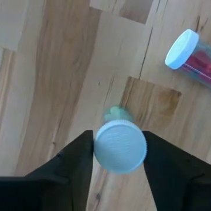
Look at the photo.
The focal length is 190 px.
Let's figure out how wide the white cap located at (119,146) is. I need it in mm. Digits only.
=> 25
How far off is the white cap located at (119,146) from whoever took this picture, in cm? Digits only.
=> 8.9
